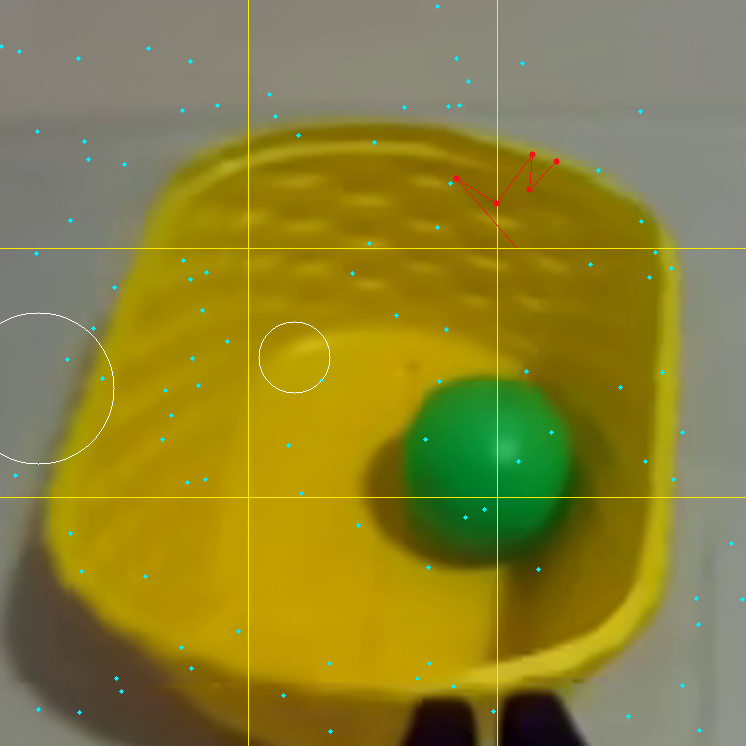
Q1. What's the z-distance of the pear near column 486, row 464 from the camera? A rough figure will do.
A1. I'd estimate 451 millimeters.

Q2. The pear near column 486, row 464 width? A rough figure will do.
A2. About 66 millimeters, judging by the image.

